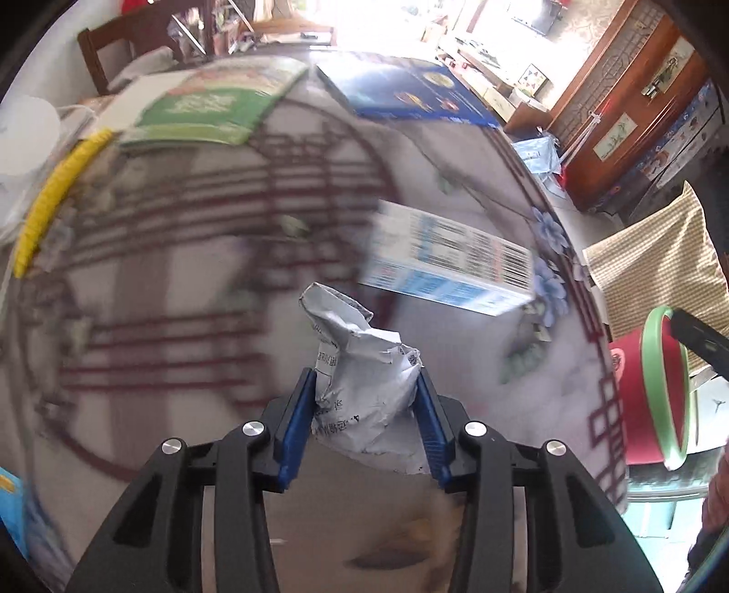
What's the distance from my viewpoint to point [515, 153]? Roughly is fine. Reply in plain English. Somewhere near 332 mm.
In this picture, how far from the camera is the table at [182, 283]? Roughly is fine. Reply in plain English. It's roughly 170 mm from the lens.
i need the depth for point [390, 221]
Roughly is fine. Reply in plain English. The depth is 152 mm.
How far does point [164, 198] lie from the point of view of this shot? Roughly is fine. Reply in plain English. 191 mm or so.
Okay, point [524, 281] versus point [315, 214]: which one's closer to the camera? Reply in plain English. Point [524, 281] is the nearer one.
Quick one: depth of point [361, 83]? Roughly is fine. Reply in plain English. Around 304 mm.
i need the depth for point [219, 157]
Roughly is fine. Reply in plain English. About 218 mm.
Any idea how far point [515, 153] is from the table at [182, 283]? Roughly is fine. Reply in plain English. 448 mm or so.
